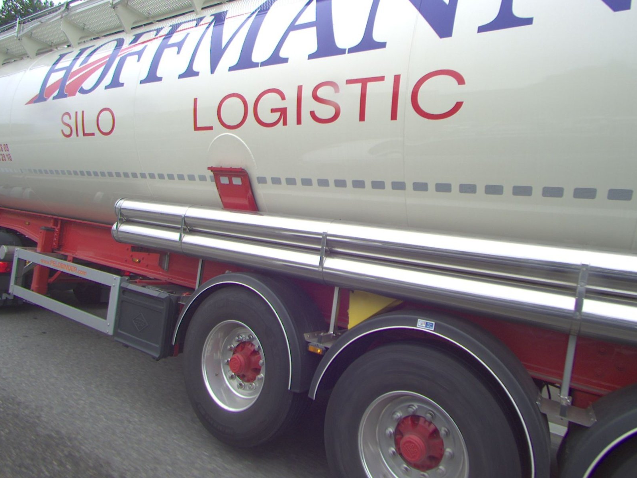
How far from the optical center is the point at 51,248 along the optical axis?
19.7 ft

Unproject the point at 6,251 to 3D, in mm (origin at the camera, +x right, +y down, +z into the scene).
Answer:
(-3849, 154, 4950)

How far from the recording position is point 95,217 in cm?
472

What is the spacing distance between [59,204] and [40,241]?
1.54 m

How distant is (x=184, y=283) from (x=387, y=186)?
232cm

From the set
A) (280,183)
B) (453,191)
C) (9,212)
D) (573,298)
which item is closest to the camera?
(453,191)

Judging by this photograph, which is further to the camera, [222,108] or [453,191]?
[222,108]

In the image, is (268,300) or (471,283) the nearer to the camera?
(268,300)

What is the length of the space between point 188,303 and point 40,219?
7.29ft

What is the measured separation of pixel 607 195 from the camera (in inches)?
68.1

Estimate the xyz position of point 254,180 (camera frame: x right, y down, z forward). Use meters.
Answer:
(-0.46, -0.41, 2.87)

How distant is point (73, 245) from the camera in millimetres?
4928

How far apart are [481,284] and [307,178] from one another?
85.4 inches

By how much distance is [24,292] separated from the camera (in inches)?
194

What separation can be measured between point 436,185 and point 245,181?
54.7 inches

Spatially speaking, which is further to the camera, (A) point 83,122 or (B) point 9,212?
(B) point 9,212

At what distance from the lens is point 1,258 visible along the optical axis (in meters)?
4.81

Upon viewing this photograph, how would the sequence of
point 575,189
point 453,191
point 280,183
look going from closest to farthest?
1. point 575,189
2. point 453,191
3. point 280,183

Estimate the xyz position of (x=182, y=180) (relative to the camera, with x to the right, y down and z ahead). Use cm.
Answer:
(-114, -47, 332)

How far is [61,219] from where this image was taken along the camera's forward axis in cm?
482

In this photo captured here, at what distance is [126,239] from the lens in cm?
434

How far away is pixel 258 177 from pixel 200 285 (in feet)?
4.47

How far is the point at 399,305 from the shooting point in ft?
8.20
